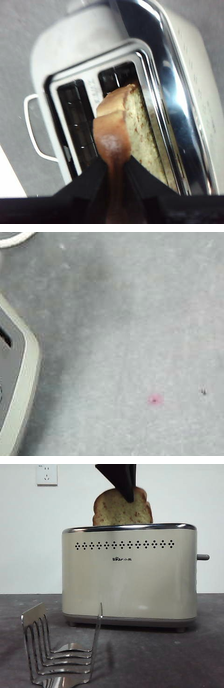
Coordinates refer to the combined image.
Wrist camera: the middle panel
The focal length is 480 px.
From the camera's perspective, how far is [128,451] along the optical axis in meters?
0.333

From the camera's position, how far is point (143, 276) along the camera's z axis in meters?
0.426

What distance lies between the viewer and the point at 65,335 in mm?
415

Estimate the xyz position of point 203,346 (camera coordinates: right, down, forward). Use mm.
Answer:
(69, 1, 363)

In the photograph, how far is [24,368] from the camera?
1.163 ft

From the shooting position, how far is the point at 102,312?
0.417 metres

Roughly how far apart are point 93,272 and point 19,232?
109 mm

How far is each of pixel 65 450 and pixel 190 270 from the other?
182mm

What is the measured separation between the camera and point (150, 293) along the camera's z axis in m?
0.412

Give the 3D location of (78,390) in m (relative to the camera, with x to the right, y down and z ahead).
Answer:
(-0.026, 0.036, 0.378)

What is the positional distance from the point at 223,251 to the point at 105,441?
7.58 inches

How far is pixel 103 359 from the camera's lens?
387mm

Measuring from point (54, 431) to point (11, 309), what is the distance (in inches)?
3.63

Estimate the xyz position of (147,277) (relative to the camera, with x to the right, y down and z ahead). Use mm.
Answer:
(31, -58, 423)

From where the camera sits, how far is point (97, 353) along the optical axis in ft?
1.292

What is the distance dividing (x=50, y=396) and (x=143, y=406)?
0.077m

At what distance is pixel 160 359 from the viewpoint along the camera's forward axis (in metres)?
0.369

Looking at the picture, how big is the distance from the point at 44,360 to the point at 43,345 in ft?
0.051
